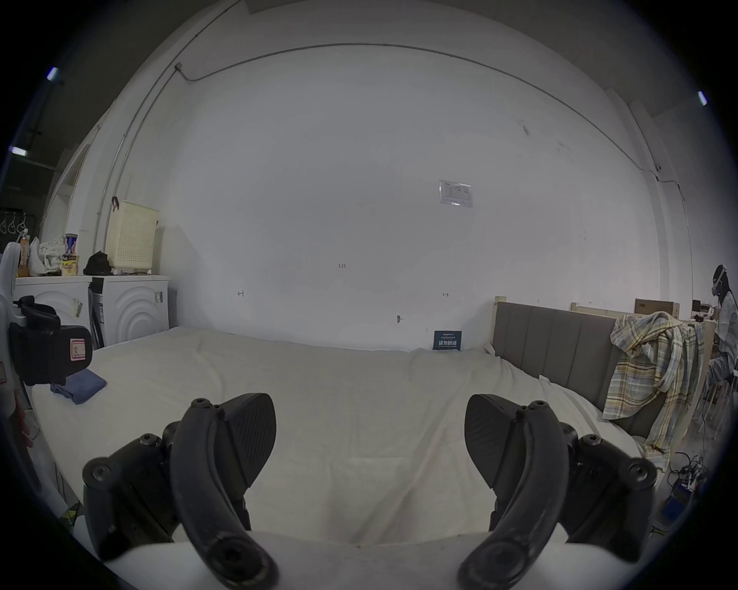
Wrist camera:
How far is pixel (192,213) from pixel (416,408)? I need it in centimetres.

Approximately 184.8 centimetres.

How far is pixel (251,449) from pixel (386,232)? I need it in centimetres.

Approximately 123.6 centimetres.

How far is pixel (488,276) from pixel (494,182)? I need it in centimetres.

Approximately 66.5 centimetres.

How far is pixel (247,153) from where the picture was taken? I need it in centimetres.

That's 119.2 centimetres.

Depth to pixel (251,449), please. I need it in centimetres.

The depth is 7.0 centimetres.

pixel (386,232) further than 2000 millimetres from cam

no

